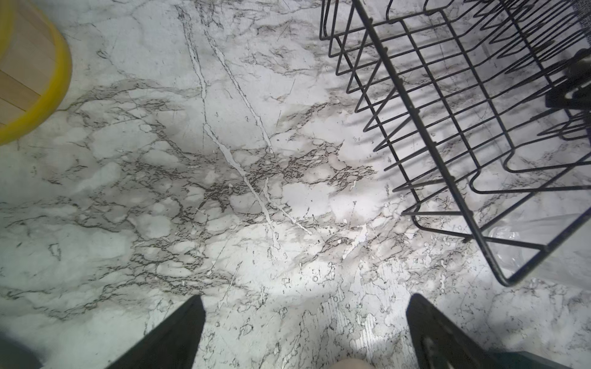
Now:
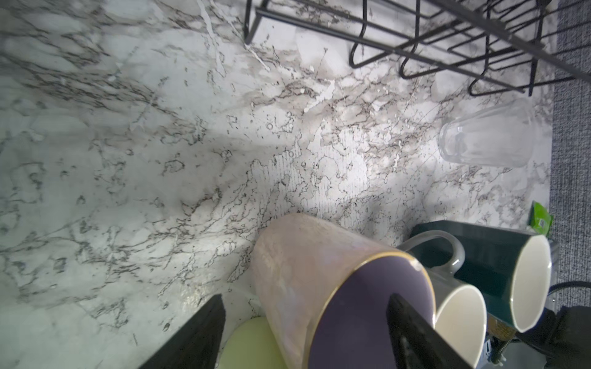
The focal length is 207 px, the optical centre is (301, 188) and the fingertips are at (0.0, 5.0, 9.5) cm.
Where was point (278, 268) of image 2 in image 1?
out of view
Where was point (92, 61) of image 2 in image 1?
[199, 264]
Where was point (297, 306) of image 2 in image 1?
out of view
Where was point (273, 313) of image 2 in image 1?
out of view
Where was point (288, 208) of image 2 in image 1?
[338, 352]
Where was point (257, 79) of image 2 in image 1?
[303, 243]
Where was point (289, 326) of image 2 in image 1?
out of view
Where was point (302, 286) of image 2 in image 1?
out of view
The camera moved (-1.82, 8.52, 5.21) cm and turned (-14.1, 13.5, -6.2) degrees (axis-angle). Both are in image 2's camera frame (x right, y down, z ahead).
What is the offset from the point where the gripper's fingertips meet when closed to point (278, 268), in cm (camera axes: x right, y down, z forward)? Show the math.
Same point in image 1: out of view, so can't triangulate
Estimated depth ≈ 12.8 cm
Right of the camera ≈ -1.5 cm
Down from the camera ≈ 4.7 cm
Offset = (right, down, depth) − fingertips = (-1.5, 4.7, 12.8) − (0.0, 5.0, 9.5) = (-1.5, -0.3, 3.3) cm
Between the fingers? no
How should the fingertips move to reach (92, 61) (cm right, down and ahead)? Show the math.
Same point in image 1: (199, 264)
Lens distortion: small, but non-square pixels can throw off triangulation
Estimated depth ≈ 13.2 cm
Right of the camera ≈ -13.4 cm
Down from the camera ≈ -7.6 cm
Offset = (right, down, depth) − fingertips = (-13.4, -7.6, 13.2) − (0.0, 5.0, 9.5) = (-13.4, -12.6, 3.7) cm
Between the fingers? no
